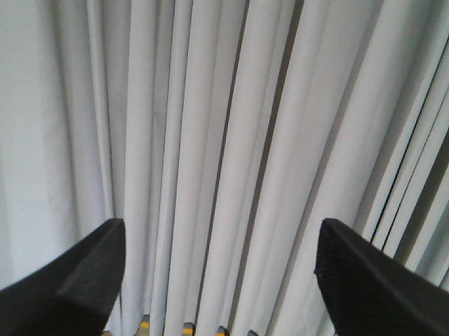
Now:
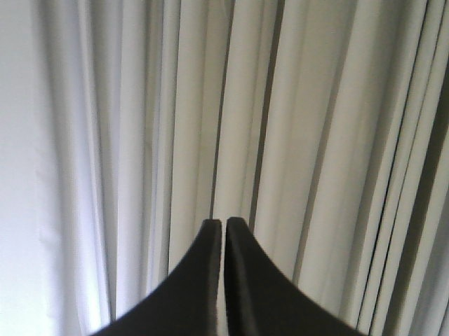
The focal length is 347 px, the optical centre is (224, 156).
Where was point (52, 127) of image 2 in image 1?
[59, 92]
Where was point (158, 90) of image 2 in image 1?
[169, 59]
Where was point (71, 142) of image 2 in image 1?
[79, 106]
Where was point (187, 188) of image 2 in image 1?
[194, 161]
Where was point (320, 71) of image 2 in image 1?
[343, 50]
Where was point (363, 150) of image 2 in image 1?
[376, 136]
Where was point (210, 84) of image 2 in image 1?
[225, 56]
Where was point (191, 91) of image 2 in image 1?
[204, 63]
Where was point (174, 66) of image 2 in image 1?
[187, 34]
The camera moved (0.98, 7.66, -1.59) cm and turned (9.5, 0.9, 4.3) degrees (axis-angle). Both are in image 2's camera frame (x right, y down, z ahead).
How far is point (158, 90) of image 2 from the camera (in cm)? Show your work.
Match in image 1: (169, 59)
Lens distortion: small
Without the rotation = (169, 59) rotated by (-9.5, -0.9, -4.3) degrees = (160, 123)
Shift in y = 123 - 90 = 33 px
Pixels from centre = 123 - 156 = -33 px
Depth = (focal length * move down - pixels from centre * move ahead) / shift = (347 * 7.66 - (-33) * (-1.59)) / 33 = (2658.02 - 52.47) / 33 = 2605.55 / 33 = 79.0 cm
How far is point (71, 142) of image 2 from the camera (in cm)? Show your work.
Match in image 1: (79, 106)
Lens distortion: small
Without the rotation = (79, 106) rotated by (-9.5, -0.9, -4.3) degrees = (72, 175)
Shift in y = 175 - 142 = 33 px
Pixels from centre = 175 - 156 = 19 px
Depth = (focal length * move down - pixels from centre * move ahead) / shift = (347 * 7.66 - 19 * (-1.59)) / 33 = (2658.02 - (-30.21)) / 33 = 2688.23 / 33 = 81.5 cm
